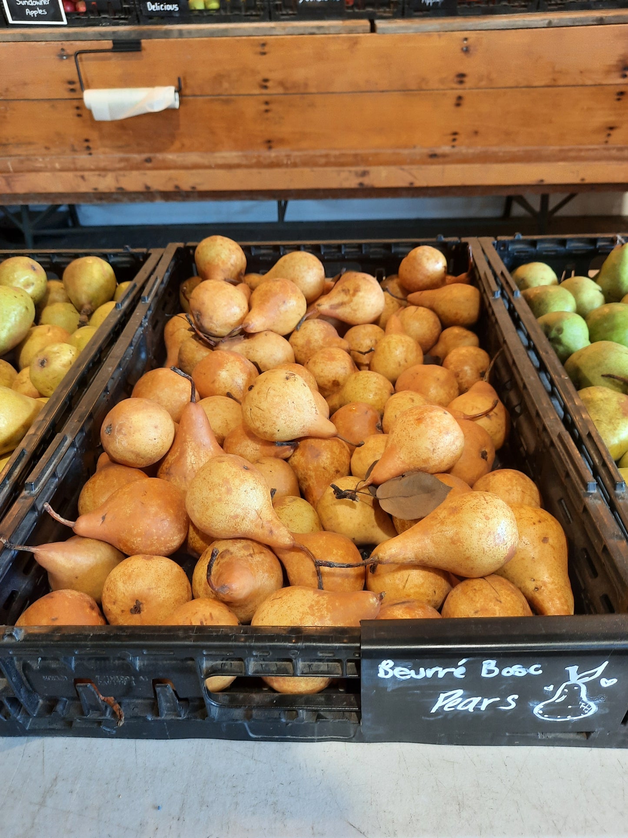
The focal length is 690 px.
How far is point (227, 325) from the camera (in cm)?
69.5
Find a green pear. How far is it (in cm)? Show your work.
Pixel: (89, 284)
Opposite edges: (84, 325), (92, 256)
Size in the image = sqrt((92 - 84)^2 + (325 - 256)^2) = 69 px
Real size: about 8.1 cm
Distance = focal length * real size / size in the image = 690 * 8.1 / 69 = 81.0 cm
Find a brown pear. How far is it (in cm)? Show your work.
Pixel: (458, 537)
Opposite edges: (371, 554), (515, 525)
Size in the image = sqrt((515 - 371)^2 + (554 - 525)^2) = 147 px
Real size: about 9.7 cm
Distance = focal length * real size / size in the image = 690 * 9.7 / 147 = 45.5 cm
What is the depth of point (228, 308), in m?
0.693
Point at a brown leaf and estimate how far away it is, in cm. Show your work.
Pixel: (412, 495)
Opposite edges: (377, 499), (450, 489)
Size in the image = sqrt((450 - 377)^2 + (499 - 489)^2) = 74 px
Real size: about 5.4 cm
Distance = focal length * real size / size in the image = 690 * 5.4 / 74 = 50.4 cm
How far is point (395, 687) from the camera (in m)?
0.393
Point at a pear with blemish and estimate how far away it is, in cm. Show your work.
Pixel: (540, 562)
Opposite edges: (528, 506), (552, 613)
Size in the image = sqrt((552 - 528)^2 + (613 - 506)^2) = 110 px
Real size: about 7.5 cm
Distance = focal length * real size / size in the image = 690 * 7.5 / 110 = 47.0 cm
